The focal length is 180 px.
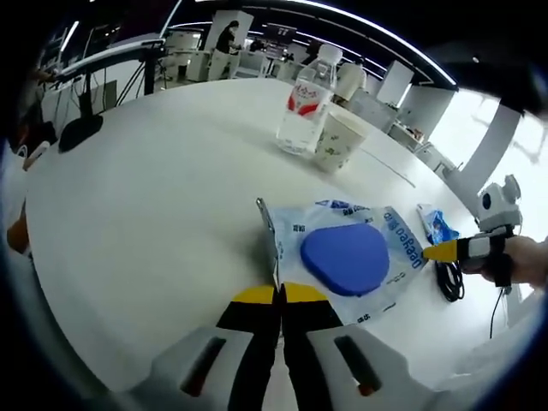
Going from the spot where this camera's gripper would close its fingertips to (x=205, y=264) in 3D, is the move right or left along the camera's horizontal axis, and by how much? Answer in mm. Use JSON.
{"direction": "left", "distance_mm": 53}

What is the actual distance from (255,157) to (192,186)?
9.9 centimetres

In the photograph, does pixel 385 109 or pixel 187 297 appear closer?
pixel 187 297

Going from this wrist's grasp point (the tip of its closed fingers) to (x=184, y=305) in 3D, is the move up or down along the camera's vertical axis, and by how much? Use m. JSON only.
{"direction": "down", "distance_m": 0.019}

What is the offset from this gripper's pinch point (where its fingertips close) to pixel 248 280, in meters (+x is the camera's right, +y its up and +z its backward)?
(-0.021, -0.007, -0.002)

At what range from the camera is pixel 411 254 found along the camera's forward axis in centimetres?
17.2

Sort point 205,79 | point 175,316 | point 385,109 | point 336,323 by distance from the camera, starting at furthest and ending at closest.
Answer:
point 205,79, point 385,109, point 175,316, point 336,323

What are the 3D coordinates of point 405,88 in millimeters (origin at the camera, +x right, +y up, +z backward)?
(3800, 3478, -3611)

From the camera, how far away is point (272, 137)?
11.71 inches

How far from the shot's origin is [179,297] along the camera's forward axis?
99 mm

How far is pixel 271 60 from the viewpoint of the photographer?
8.702ft

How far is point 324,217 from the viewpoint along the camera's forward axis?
0.187 meters

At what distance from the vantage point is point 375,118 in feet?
4.378

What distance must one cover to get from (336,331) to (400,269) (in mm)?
163

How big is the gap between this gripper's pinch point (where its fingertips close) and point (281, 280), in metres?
0.008

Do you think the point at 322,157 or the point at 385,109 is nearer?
the point at 322,157

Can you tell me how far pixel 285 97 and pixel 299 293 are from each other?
0.647 m

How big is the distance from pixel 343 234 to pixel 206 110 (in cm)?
32.9

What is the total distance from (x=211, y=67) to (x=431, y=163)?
4636 mm

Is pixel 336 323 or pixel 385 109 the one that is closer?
pixel 336 323

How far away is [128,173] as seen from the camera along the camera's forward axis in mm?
149

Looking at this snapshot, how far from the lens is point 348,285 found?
134 mm

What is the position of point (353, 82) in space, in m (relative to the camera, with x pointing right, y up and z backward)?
(1.050, 1.730, -1.999)

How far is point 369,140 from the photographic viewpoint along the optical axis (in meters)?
0.543

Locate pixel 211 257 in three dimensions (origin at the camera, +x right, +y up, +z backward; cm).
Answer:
(-5.3, -4.1, -12.9)

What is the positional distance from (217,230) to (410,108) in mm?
6365

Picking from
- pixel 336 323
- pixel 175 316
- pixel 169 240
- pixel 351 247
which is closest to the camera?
pixel 336 323
